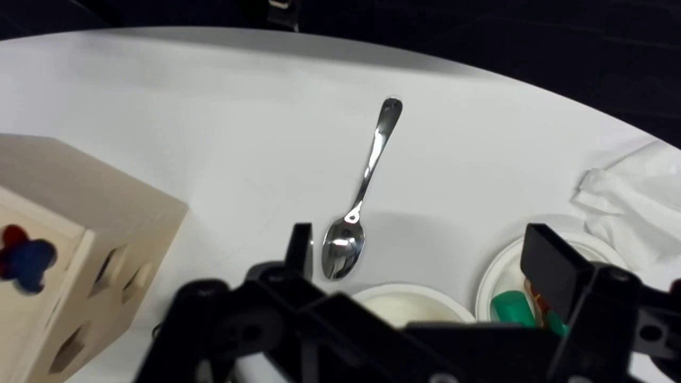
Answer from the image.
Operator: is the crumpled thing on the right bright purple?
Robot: no, it's white.
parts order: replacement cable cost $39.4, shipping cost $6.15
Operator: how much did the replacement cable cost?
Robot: the replacement cable cost $39.4.
Operator: Let me know the depth of the counter near (x=255, y=117).
Robot: 36.2 cm
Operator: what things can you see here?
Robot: a spoon, a box with holes, two round dishes, something white and crumpled, a table and a black gripper
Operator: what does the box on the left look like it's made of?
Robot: it looks like it's made of wood.
